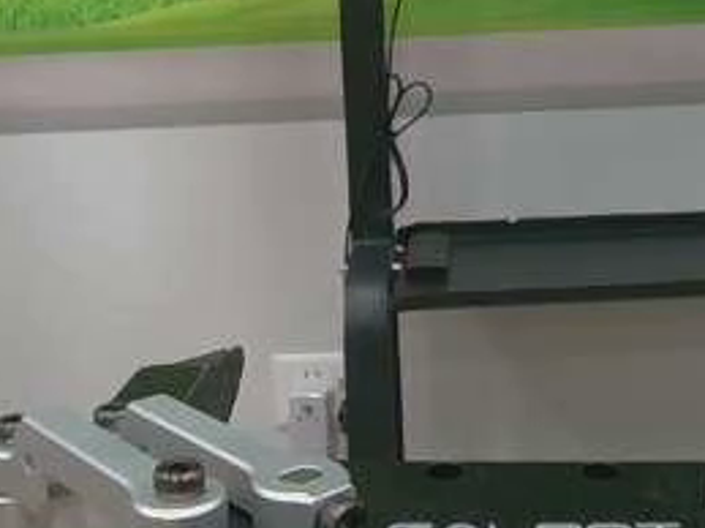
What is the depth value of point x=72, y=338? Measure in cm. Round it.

approx. 125 cm

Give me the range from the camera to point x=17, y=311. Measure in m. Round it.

approx. 1.25 m

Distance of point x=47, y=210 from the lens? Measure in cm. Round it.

approx. 122 cm

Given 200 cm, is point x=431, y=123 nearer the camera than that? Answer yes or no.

yes

